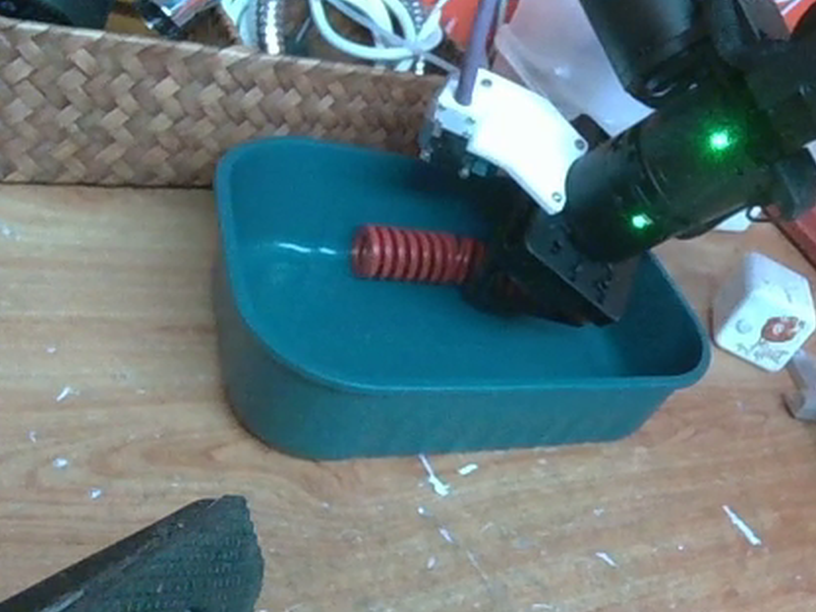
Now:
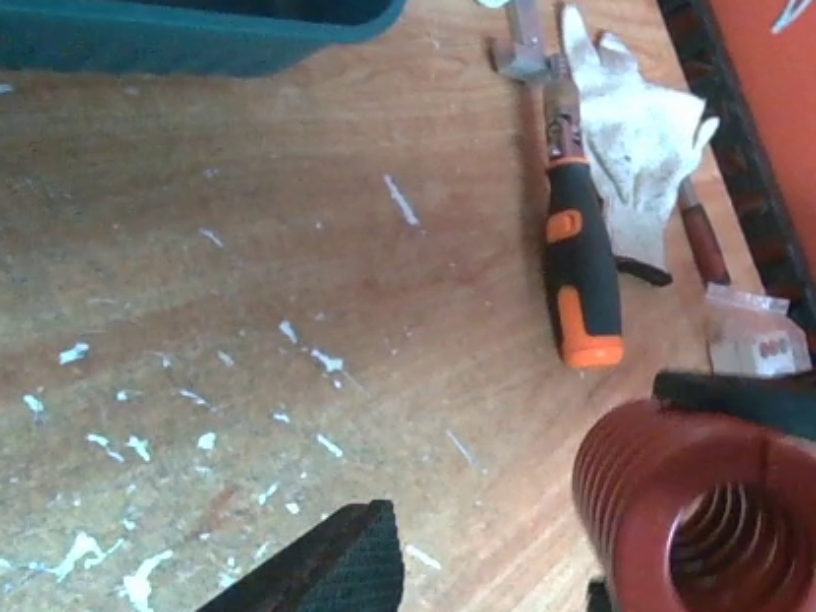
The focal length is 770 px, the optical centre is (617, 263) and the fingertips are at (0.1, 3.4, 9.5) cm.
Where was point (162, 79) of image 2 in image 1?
[558, 450]
